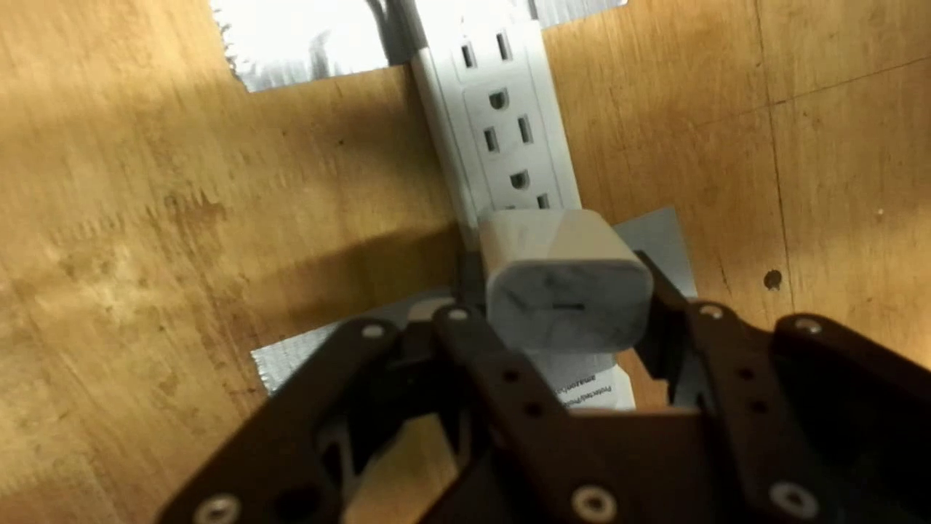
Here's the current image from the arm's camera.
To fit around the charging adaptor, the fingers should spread 4.3 centimeters.
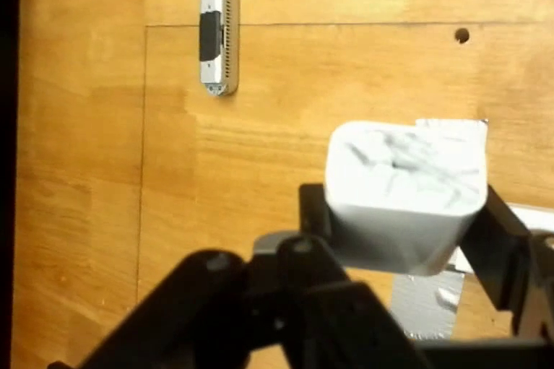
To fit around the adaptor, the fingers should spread 4.3 centimeters.
